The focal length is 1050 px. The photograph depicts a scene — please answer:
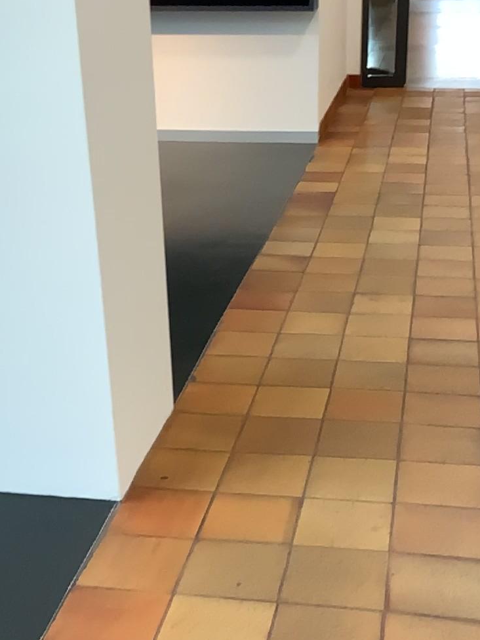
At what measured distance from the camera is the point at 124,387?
9.71 feet

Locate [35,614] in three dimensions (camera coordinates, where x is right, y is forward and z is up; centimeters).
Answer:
(-47, 239, -68)

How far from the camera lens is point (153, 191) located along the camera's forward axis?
3.09 meters

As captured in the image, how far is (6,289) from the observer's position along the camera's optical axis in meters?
2.67

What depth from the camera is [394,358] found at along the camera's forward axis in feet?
12.3

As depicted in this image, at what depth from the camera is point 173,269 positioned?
4.69 meters

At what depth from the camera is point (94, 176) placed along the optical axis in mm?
2737

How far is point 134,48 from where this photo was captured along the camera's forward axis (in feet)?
9.46

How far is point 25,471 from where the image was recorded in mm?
2863

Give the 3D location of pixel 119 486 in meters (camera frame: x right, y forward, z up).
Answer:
(-0.34, 2.92, -0.47)

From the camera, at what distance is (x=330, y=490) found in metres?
2.89

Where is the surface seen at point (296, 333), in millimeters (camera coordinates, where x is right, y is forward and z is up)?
(216, 4009, -53)
